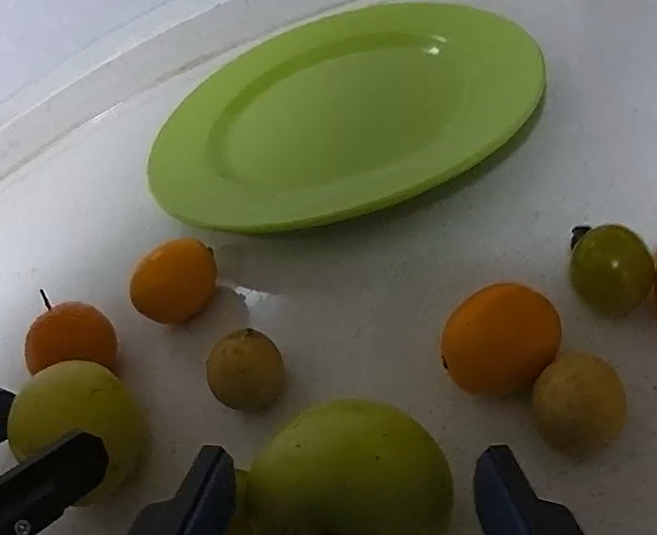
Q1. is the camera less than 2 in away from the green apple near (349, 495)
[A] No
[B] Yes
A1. [A]

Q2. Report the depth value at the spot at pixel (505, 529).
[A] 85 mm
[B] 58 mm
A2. [A]

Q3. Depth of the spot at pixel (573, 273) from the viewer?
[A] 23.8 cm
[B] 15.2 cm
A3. [B]

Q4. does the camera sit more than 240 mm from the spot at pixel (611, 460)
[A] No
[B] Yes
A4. [A]

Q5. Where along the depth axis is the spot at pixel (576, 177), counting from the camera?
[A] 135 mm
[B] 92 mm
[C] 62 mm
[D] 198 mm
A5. [D]

